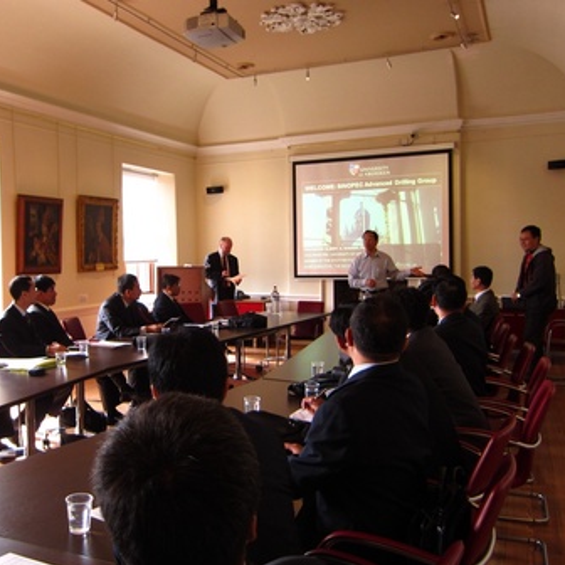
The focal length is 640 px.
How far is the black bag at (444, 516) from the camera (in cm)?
185.4
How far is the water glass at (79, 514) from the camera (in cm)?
172.9
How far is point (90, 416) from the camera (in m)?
5.20
